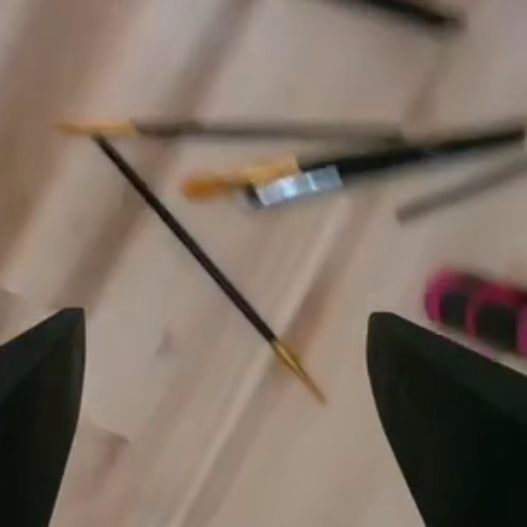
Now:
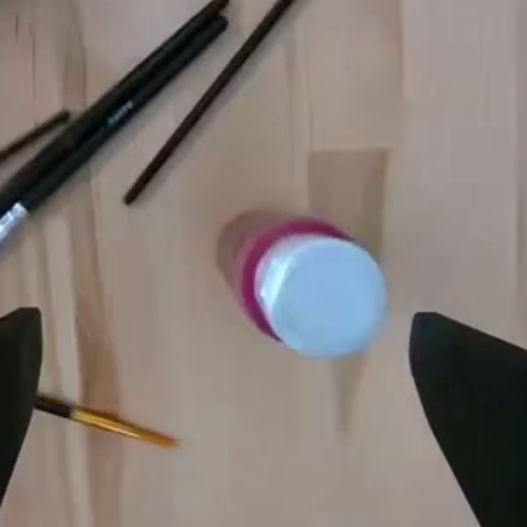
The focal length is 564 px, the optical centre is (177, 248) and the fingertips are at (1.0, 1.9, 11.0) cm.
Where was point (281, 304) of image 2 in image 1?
out of view
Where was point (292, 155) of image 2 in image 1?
[508, 246]
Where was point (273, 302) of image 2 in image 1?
out of view
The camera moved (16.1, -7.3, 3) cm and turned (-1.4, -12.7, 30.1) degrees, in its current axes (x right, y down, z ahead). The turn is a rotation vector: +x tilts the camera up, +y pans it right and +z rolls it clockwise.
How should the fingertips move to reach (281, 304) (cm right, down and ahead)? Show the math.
In image 1: out of view, so can't triangulate
Depth by eye: about 12.5 cm
Right of the camera = (x - centre x) * depth / focal length = (281 - 177) * 12.5 / 564 = 2.3 cm
Down from the camera = (y - centre y) * depth / focal length = (304 - 248) * 12.5 / 564 = 1.2 cm
From the fingertips = (right, down, depth) - fingertips = (2.3, 1.2, 12.5) - (1.0, 1.9, 11.0) = (1.3, -0.7, 1.5) cm
Between the fingers? no
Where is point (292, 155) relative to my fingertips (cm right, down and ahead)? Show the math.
In image 1: (508, 246)
Lens distortion: small
Without the rotation = (508, 246) rotated by (1.4, 12.7, -30.1) degrees = (639, 0)
Shift in x = 639 - 292 = 347 px
Pixels from centre = 639 - 177 = 462 px
Depth = (focal length * move right - pixels from centre * move ahead) / shift = (564 * 16.1 - 462 * 3) / 347 = (9080.4 - 1386) / 347 = 7694.4 / 347 = 22.2 cm
Right of the camera = (x - centre x) * depth / focal length = (292 - 177) * 22.2 / 564 = 4.5 cm
Down from the camera = (y - centre y) * depth / focal length = (155 - 248) * 22.2 / 564 = -3.7 cm
From the fingertips = (right, down, depth) - fingertips = (4.5, -3.7, 22.2) - (1.0, 1.9, 11.0) = (3.5, -5.6, 11.2) cm
Between the fingers? no
